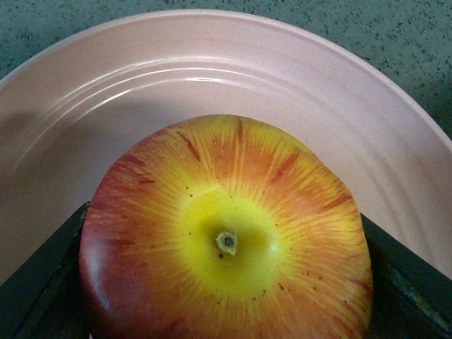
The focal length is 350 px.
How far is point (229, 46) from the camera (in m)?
0.15
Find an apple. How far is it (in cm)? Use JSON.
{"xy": [222, 233], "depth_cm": 7.2}
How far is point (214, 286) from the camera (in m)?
0.07
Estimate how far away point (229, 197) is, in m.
0.07
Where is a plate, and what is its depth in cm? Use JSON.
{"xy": [31, 152], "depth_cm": 13.5}
